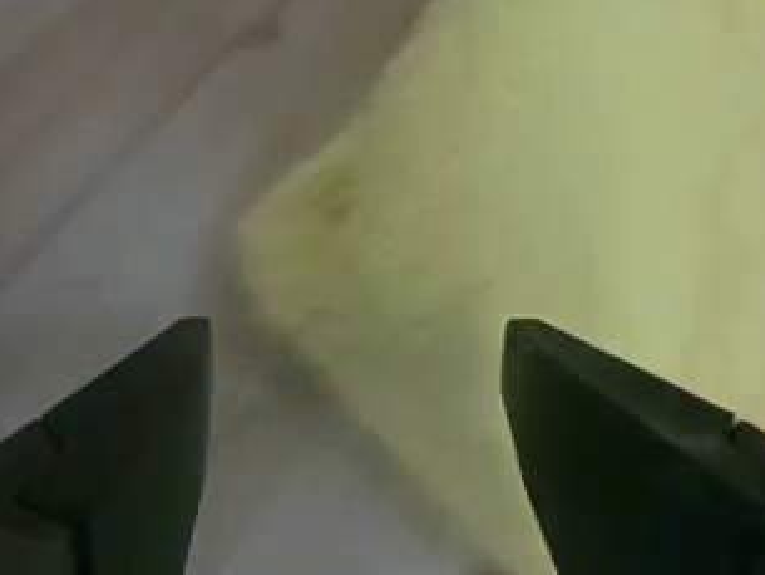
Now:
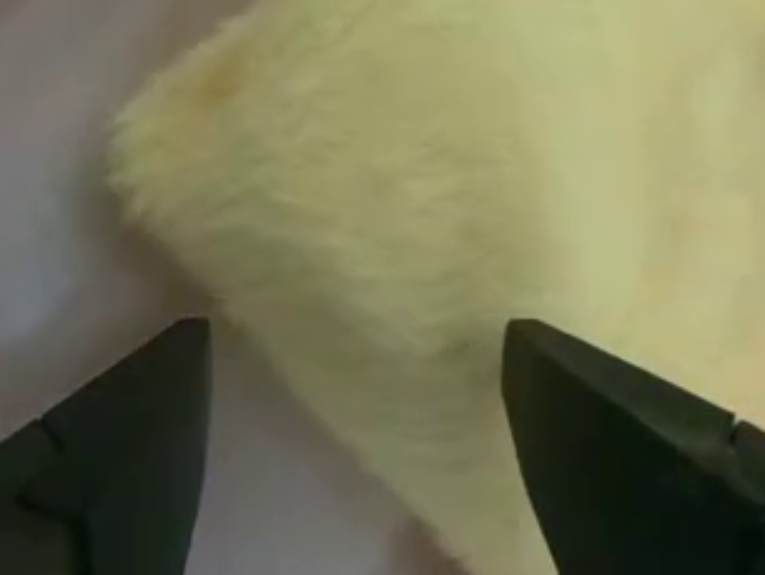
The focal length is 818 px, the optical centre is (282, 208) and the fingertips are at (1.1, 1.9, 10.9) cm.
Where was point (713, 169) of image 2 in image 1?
[751, 241]
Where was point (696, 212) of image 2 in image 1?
[737, 283]
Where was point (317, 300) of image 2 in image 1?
[401, 365]
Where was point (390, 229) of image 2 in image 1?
[465, 313]
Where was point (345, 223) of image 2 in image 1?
[428, 307]
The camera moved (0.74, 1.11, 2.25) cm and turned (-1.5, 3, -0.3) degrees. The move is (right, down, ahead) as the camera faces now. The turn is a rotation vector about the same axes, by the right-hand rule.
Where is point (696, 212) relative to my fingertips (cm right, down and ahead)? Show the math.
Match in image 1: (737, 283)
Lens distortion: small
Corrected for the turn = (737, 283) rotated by (1.5, -3, 0.3) degrees = (681, 262)
Disparity in y = 262 − 212 = 50 px
Pixels from centre = 262 − 208 = 54 px
Depth = (focal length × move down − pixels from centre × move ahead) / disparity = (818 × 1.11 − 54 × 2.25) / 50 = (907.98 − 121.5) / 50 = 786.48 / 50 = 15.7 cm
Right of the camera = (x − centre x) × depth / focal length = (696 − 282) × 15.7 / 818 = 7.9 cm
Down from the camera = (y − centre y) × depth / focal length = (212 − 208) × 15.7 / 818 = 0.1 cm
From the fingertips = (right, down, depth) − fingertips = (7.9, 0.1, 15.7) − (1.1, 1.9, 10.9) = (6.8, -1.8, 4.8) cm
Would the fingertips close on that exact spot? no
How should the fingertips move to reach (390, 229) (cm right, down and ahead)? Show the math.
Match in image 1: (465, 313)
Lens distortion: small
Corrected for the turn = (465, 313) rotated by (1.5, -3, 0.3) degrees = (420, 291)
Disparity in y = 291 − 229 = 62 px
Pixels from centre = 291 − 208 = 83 px
Depth = (focal length × move down − pixels from centre × move ahead) / disparity = (818 × 1.11 − 83 × 2.25) / 62 = (907.98 − 186.75) / 62 = 721.23 / 62 = 11.6 cm
Right of the camera = (x − centre x) × depth / focal length = (390 − 282) × 11.6 / 818 = 1.5 cm
Down from the camera = (y − centre y) × depth / focal length = (229 − 208) × 11.6 / 818 = 0.3 cm
From the fingertips = (right, down, depth) − fingertips = (1.5, 0.3, 11.6) − (1.1, 1.9, 10.9) = (0.4, -1.6, 0.7) cm
Would the fingertips close on that exact spot? maybe
